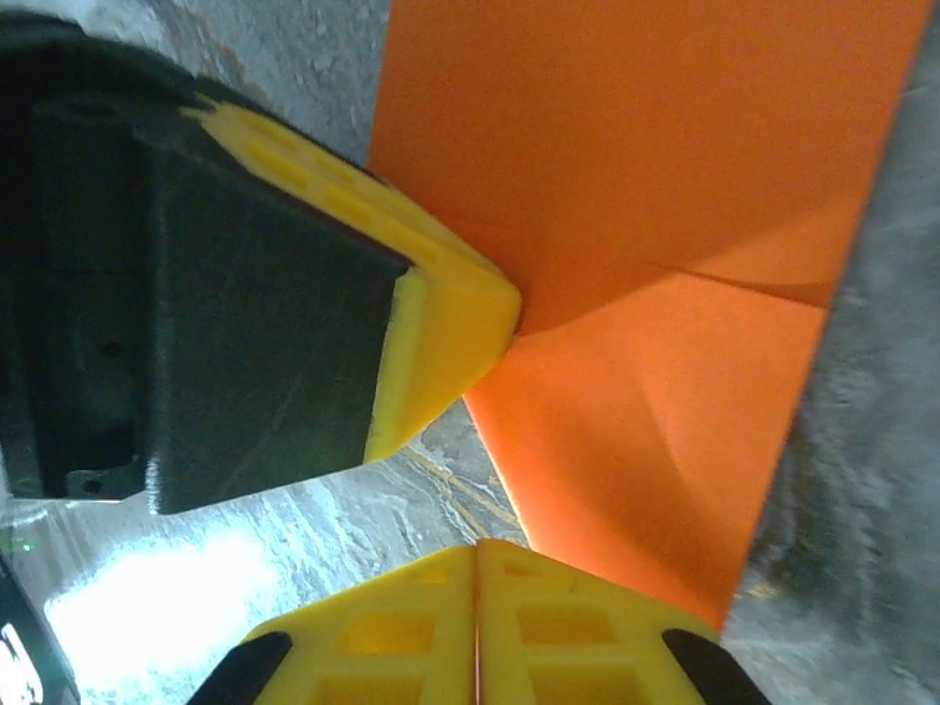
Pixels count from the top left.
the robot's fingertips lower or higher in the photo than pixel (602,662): Higher
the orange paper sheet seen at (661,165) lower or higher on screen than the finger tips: Higher
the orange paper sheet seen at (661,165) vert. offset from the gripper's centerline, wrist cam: 2.3 inches up
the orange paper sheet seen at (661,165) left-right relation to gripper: Right
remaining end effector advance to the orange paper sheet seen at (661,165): 1.3 inches
